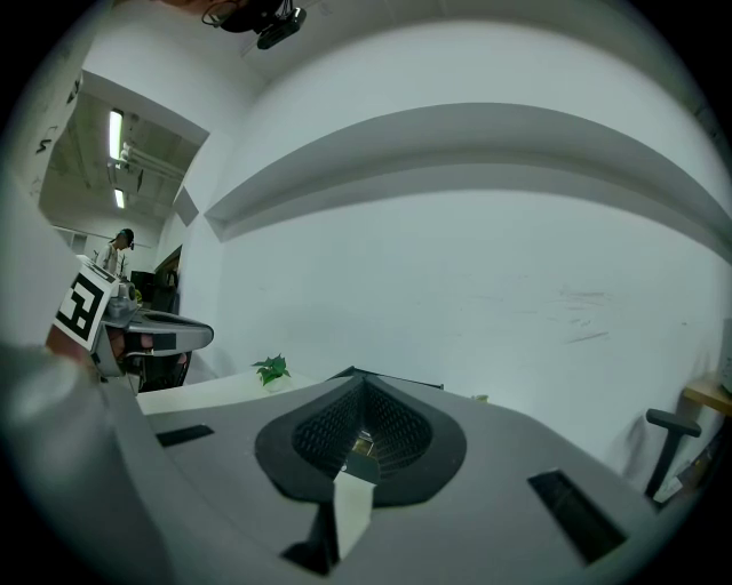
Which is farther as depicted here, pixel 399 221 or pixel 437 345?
pixel 399 221

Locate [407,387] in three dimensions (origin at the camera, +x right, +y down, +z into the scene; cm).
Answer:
(2.6, 5.7, 9.1)

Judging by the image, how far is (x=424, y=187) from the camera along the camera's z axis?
0.429 m

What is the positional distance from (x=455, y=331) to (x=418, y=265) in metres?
0.186

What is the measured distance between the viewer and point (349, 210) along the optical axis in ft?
1.722

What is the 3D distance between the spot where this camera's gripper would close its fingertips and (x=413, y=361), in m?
0.347

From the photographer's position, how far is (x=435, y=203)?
1.362 ft

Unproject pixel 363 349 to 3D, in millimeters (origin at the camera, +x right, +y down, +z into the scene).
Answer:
(-3, 161, 461)

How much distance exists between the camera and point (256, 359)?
661 mm

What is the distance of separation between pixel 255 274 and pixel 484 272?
0.854m

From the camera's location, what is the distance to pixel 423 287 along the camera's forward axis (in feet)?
1.351

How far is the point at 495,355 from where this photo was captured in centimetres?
32.7

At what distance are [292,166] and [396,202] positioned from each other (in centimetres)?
41.5

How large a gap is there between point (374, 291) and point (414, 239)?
17.6 centimetres

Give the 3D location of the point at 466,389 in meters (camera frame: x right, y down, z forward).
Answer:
(0.244, 0.236, 0.344)

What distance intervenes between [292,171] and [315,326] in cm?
58.3

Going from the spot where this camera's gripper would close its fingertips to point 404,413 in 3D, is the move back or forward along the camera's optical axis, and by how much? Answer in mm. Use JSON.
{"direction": "back", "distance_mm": 34}

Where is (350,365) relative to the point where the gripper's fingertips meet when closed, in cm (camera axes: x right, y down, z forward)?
(-3.2, 16.1, 36.5)

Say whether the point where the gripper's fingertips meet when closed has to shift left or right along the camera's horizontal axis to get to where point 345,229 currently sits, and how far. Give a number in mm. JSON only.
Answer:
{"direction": "left", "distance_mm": 50}

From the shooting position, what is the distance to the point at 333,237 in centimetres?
53.9

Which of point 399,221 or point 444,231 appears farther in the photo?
point 399,221

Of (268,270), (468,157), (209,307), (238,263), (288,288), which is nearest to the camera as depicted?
(468,157)

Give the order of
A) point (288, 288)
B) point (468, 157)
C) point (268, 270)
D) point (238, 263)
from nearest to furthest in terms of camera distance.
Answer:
point (468, 157) < point (288, 288) < point (268, 270) < point (238, 263)

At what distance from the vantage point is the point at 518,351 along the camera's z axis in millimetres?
305

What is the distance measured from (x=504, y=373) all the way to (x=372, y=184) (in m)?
0.641

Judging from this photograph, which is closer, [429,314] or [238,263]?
[429,314]

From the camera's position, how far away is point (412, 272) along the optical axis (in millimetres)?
427
